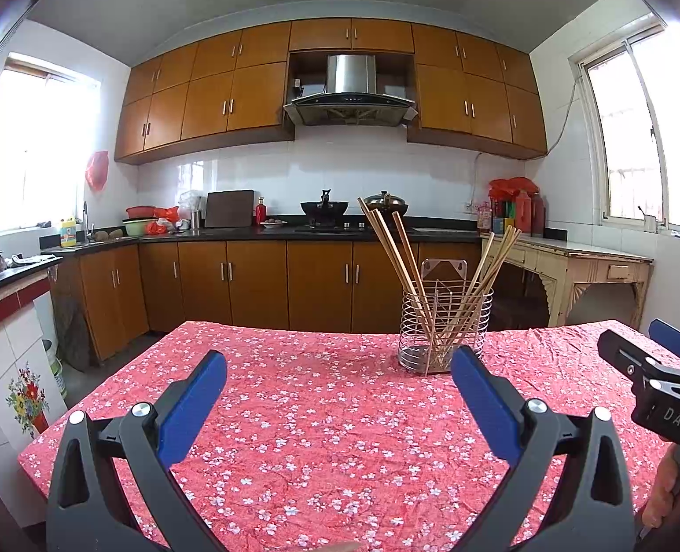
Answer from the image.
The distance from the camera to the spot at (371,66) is 147.9 centimeters.
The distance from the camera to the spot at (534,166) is 171.0 centimeters.
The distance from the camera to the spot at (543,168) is 159.2 centimeters.
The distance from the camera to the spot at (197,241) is 150.4 centimeters.
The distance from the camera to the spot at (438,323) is 38.9 centimeters.
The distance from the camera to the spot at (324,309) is 158.1 centimeters.
